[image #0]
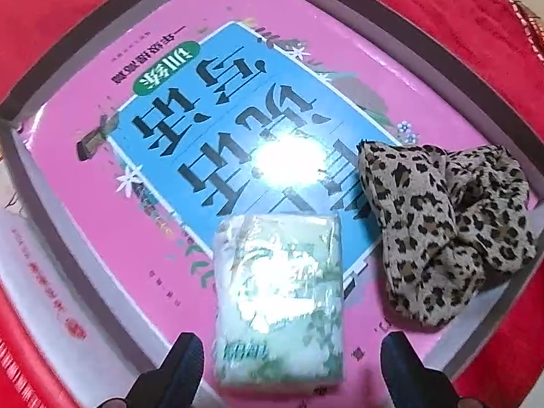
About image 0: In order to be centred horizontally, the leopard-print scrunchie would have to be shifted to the left.
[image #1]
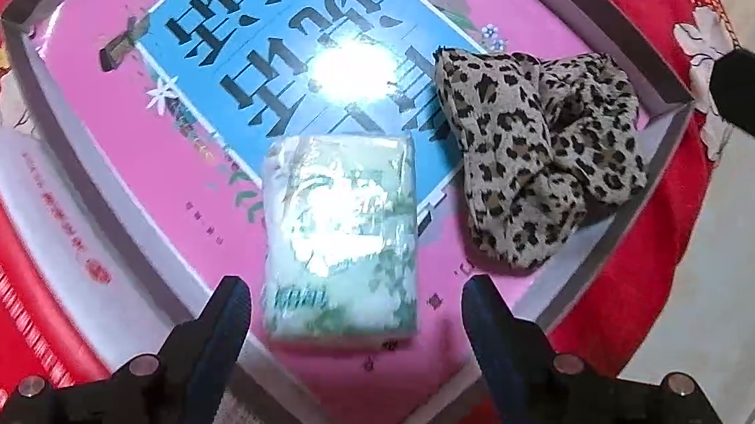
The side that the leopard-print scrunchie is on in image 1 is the right.
